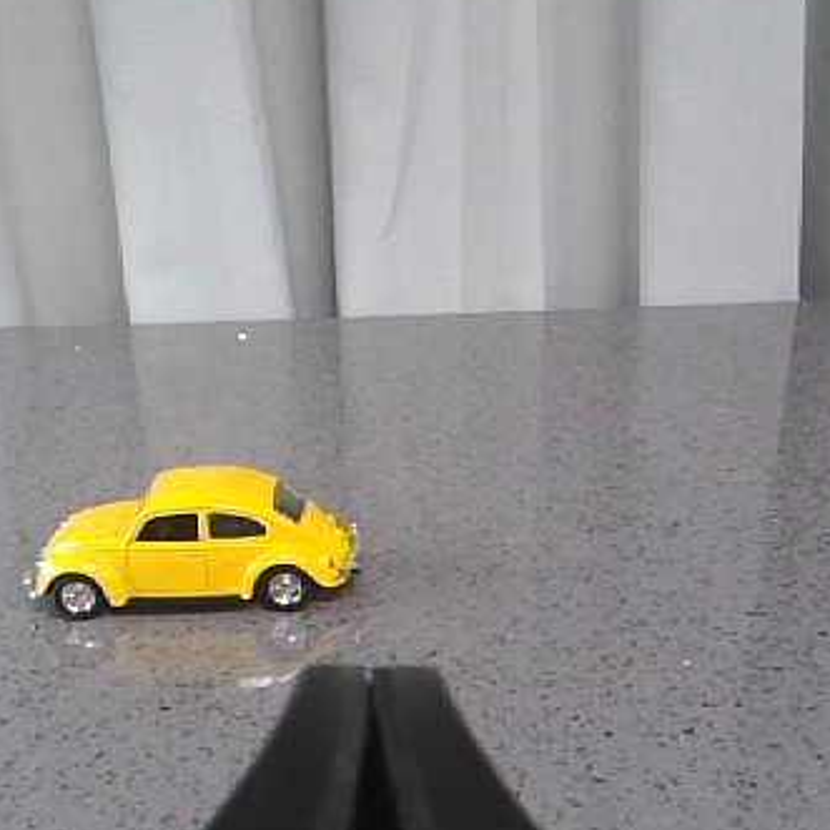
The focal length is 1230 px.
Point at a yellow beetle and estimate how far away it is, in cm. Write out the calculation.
Location: (216, 530)
Opposite edges: (47, 545), (358, 534)
Span in the image = √((358 - 47)² + (545 - 534)²) = 311 px
Real span ≈ 10.3 cm
Distance from the camera = focal length · real span / span in the image = 1230 · 10.3 / 311 = 40.7 cm
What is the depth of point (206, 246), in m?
0.722
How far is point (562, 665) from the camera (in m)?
0.367
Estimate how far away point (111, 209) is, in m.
0.731
